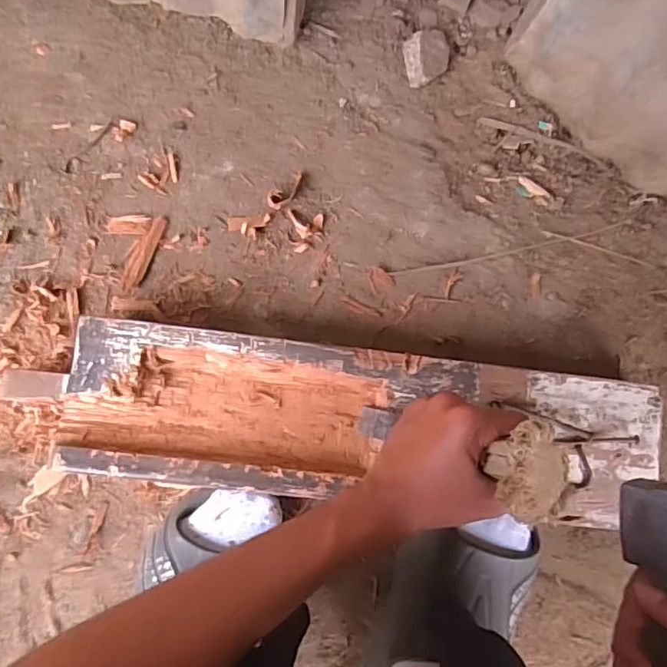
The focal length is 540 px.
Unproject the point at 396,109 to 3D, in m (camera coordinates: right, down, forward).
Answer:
(0.066, -0.236, 0.574)

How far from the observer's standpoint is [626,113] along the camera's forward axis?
52.8cm

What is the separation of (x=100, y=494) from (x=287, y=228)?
311 millimetres

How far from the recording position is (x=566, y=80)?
21.66 inches

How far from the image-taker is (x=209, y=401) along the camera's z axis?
1.626 feet

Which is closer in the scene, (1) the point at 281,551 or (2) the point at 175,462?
(1) the point at 281,551

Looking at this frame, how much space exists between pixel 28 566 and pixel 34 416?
139 mm

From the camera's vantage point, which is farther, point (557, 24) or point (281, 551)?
point (557, 24)

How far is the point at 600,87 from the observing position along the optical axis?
0.526m

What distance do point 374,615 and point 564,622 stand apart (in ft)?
0.645

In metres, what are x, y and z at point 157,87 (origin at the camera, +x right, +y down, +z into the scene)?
(-0.174, -0.244, 0.543)

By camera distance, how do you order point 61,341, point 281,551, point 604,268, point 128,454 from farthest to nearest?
point 604,268, point 61,341, point 128,454, point 281,551

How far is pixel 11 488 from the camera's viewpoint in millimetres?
510

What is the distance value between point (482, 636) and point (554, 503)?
128 millimetres

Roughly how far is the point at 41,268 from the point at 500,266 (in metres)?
0.455

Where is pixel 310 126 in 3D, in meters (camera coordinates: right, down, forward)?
(-0.024, -0.213, 0.560)

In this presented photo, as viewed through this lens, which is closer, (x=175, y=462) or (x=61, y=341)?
(x=175, y=462)

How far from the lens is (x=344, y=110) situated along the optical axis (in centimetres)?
56.3

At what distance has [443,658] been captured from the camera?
0.406 metres

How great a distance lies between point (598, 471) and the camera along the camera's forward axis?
0.502m

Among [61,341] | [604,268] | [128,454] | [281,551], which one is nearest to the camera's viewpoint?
[281,551]

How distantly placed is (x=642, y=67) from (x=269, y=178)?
1.157 ft

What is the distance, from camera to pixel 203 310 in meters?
0.536
